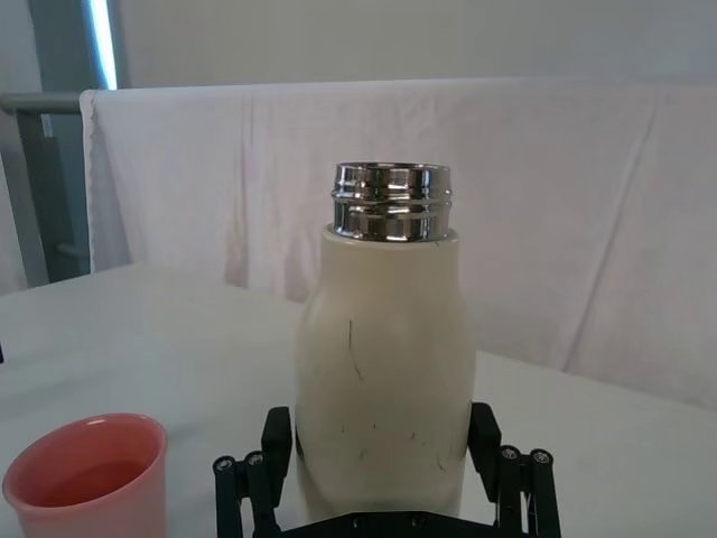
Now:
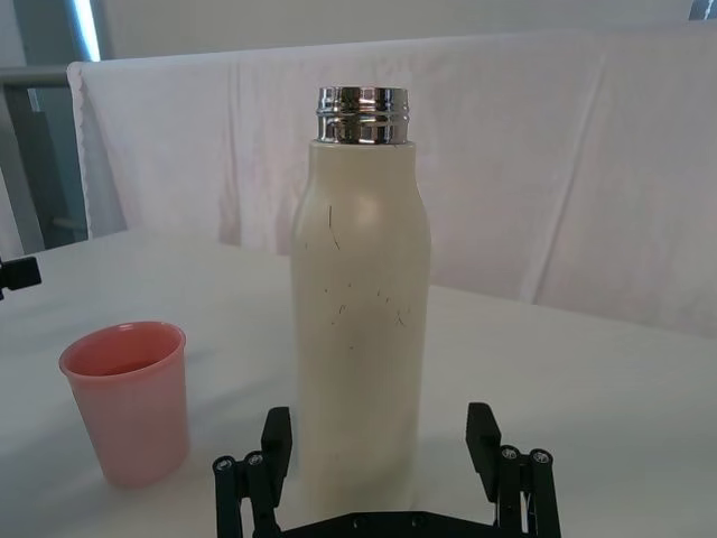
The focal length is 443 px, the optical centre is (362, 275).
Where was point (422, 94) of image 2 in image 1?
[447, 138]
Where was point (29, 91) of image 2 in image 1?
[42, 116]
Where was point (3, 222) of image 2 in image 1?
[7, 247]
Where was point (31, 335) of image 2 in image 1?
[6, 394]
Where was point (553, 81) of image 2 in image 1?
[593, 130]
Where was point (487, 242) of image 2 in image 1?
[514, 299]
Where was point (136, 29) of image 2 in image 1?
[153, 58]
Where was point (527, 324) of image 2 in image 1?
[562, 400]
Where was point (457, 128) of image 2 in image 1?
[484, 175]
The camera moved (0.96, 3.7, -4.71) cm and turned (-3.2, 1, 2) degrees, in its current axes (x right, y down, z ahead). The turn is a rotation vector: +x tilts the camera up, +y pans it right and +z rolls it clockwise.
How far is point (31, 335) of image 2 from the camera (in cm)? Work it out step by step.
In image 1: (6, 394)
Lens distortion: small
Without the rotation = (6, 394) rotated by (3.2, -1, -2) degrees = (2, 382)
Shift in y = 382 − 335 = 47 px
Pixels from centre = 382 − 275 = 107 px
Depth = (focal length × move down − pixels from centre × move ahead) / shift = (443 × 3.7 − 107 × (-4.71)) / 47 = (1639.1 − (-503.97)) / 47 = 2143.07 / 47 = 45.6 cm
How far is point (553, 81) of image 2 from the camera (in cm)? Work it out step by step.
In image 1: (593, 130)
Lens distortion: small
Without the rotation = (593, 130) rotated by (3.2, -1, -2) degrees = (582, 95)
Shift in x = 582 − 553 = 29 px
Pixels from centre = 582 − 362 = 220 px
Depth = (focal length × move right − pixels from centre × move ahead) / shift = (443 × 0.96 − 220 × (-4.71)) / 29 = (425.28 − (-1036.2)) / 29 = 1461.48 / 29 = 50.4 cm
